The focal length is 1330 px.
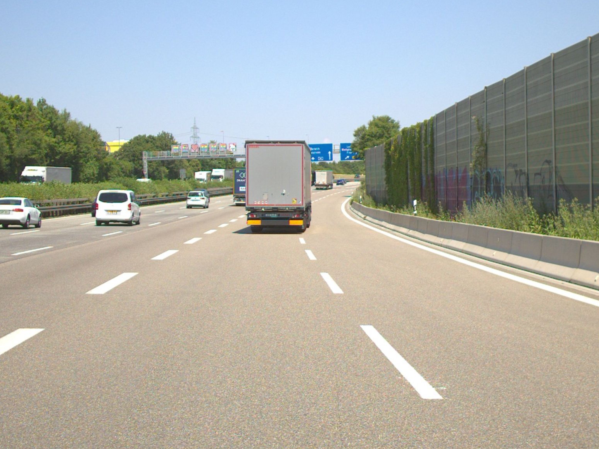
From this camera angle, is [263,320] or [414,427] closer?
[414,427]

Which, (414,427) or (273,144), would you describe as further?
(273,144)

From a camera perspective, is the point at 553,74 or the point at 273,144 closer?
the point at 553,74

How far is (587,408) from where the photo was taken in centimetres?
997

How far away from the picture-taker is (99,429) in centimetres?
892

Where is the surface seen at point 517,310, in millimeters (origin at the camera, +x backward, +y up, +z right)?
(-18739, -1210, 3080)

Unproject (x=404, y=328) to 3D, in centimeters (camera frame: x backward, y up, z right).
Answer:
(-1589, -124, 126)

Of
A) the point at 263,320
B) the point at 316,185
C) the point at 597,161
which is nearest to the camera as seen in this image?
the point at 263,320

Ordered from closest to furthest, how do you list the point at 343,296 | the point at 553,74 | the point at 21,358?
the point at 21,358 → the point at 343,296 → the point at 553,74

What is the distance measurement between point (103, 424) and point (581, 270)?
18010mm

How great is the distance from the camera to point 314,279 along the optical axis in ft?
83.4

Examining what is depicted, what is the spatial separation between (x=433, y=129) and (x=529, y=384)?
6124 cm

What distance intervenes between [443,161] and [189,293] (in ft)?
147

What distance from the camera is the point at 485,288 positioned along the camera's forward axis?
23434mm

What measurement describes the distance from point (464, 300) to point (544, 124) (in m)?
19.8

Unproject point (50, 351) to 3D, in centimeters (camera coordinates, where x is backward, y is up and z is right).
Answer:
(-1342, -127, -250)

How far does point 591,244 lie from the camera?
83.4ft

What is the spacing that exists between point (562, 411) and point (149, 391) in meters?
3.25

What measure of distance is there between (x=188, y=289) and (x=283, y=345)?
869 centimetres

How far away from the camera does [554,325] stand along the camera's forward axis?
54.2ft

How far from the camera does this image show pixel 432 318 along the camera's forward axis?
17207 mm

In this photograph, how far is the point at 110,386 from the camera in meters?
10.9

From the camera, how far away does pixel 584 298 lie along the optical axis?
69.7ft
